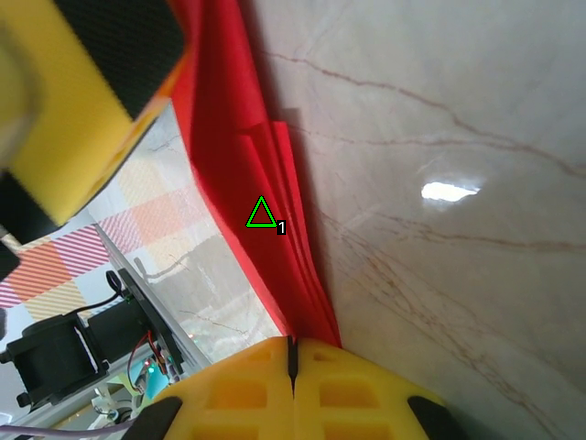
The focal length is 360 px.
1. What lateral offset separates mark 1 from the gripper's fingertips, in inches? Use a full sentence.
For the fingers to line up with mark 1, the hand should shift 0.3 inches to the left.
